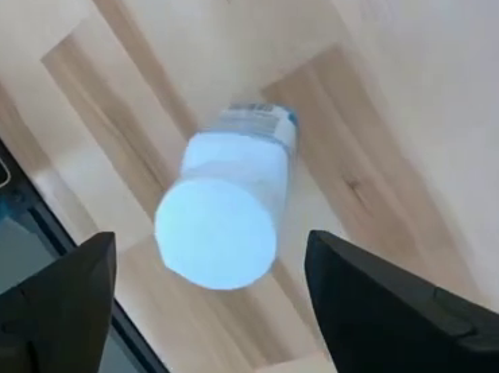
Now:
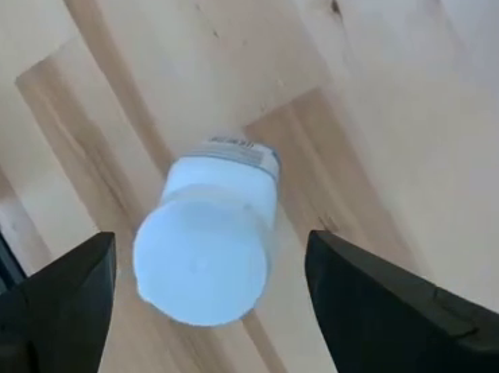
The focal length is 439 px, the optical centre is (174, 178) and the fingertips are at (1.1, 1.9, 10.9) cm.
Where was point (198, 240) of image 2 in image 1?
[214, 215]
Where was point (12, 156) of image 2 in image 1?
[47, 131]
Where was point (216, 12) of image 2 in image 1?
out of view
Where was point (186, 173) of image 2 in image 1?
[203, 149]
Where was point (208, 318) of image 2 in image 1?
[230, 281]
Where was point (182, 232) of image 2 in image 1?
[199, 208]
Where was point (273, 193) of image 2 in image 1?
[285, 163]
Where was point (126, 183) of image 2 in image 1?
[154, 151]
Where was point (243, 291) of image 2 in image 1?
[256, 258]
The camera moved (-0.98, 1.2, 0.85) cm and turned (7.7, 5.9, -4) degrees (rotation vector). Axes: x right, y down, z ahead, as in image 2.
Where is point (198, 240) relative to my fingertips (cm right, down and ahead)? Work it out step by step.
In image 1: (214, 215)
Lens distortion: small
Without the rotation = (214, 215) rotated by (-7.7, -5.9, 4) degrees = (164, 276)
Disparity in y = 276 - 240 = 36 px
Pixels from centre = 276 - 178 = 98 px
Depth = (focal length * move down - pixels from centre * move ahead) / disparity = (439 * 1.2 - 98 * 0.85) / 36 = (526.8 - 83.3) / 36 = 443.5 / 36 = 12.3 cm
Right of the camera = (x - centre x) * depth / focal length = (198 - 174) * 12.3 / 439 = 0.7 cm
Down from the camera = (y - centre y) * depth / focal length = (240 - 178) * 12.3 / 439 = 1.7 cm
From the fingertips = (right, down, depth) - fingertips = (0.7, 1.7, 12.3) - (1.1, 1.9, 10.9) = (-0.4, -0.2, 1.4) cm
Is that point where the fingertips would close? maybe
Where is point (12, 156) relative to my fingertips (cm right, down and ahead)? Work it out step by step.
In image 1: (47, 131)
Lens distortion: small
Without the rotation = (47, 131) rotated by (-7.7, -5.9, 4) degrees = (-1, 179)
Disparity in y = 179 - 156 = 23 px
Pixels from centre = 179 - 178 = 1 px
Depth = (focal length * move down - pixels from centre * move ahead) / disparity = (439 * 1.2 - 1 * 0.85) / 23 = (526.8 - 0.85) / 23 = 525.95 / 23 = 22.9 cm
Right of the camera = (x - centre x) * depth / focal length = (12 - 174) * 22.9 / 439 = -8.5 cm
Down from the camera = (y - centre y) * depth / focal length = (156 - 178) * 22.9 / 439 = -1.1 cm
From the fingertips = (right, down, depth) - fingertips = (-8.5, -1.1, 22.9) - (1.1, 1.9, 10.9) = (-9.6, -3.0, 12.0) cm
Is that point where the fingertips would close? no
